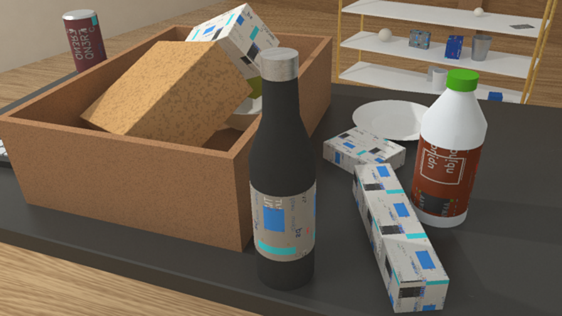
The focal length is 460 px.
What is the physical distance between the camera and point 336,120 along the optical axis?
760 mm

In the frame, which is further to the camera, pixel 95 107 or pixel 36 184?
pixel 95 107

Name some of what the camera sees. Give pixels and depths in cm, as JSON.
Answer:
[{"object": "plate", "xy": [391, 119], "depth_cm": 74.8}, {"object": "box", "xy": [399, 241], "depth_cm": 44.8}, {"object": "can", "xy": [84, 38], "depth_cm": 92.4}]

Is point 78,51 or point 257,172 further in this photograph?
point 78,51

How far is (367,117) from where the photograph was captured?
74.7 cm

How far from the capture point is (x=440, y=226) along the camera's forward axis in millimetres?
524

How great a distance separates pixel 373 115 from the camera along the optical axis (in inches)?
29.78

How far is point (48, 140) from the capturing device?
1.674ft

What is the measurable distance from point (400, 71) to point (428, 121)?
6.717 ft

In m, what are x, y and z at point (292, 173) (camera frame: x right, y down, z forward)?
(0.010, 0.013, 0.379)

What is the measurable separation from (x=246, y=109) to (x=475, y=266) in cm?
45.1

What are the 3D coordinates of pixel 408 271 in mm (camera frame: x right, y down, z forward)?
(116, 103, 414)

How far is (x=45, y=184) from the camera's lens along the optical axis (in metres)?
0.553

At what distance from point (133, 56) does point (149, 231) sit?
1.073ft

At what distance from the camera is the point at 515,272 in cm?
46.3

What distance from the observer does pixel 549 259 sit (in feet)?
1.565

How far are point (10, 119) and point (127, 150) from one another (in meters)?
0.159

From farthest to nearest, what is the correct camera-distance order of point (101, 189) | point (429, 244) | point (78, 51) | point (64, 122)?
point (78, 51), point (64, 122), point (101, 189), point (429, 244)
